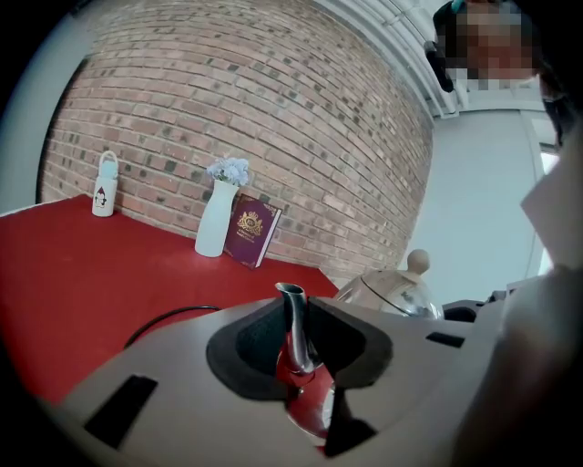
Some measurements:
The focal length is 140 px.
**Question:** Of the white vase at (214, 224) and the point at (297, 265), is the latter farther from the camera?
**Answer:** Yes

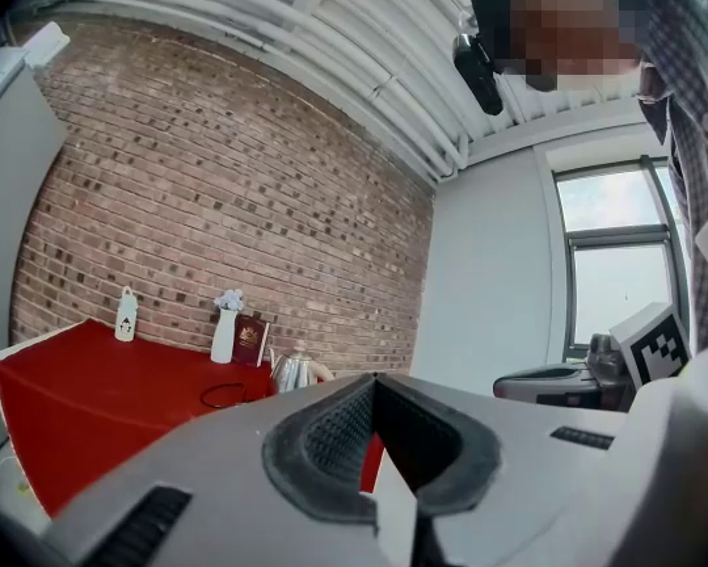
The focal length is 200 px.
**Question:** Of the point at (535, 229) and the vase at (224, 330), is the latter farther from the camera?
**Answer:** No

